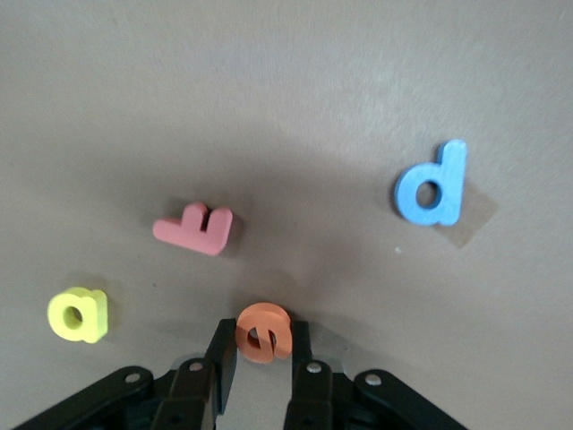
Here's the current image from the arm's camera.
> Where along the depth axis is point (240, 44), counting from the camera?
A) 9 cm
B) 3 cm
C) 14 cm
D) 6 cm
C
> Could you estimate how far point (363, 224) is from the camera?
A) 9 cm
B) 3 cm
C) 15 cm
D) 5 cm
C
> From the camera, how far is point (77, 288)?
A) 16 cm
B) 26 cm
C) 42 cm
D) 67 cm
A
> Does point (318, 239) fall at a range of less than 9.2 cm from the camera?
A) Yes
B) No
B
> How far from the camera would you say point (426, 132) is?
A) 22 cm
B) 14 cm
B
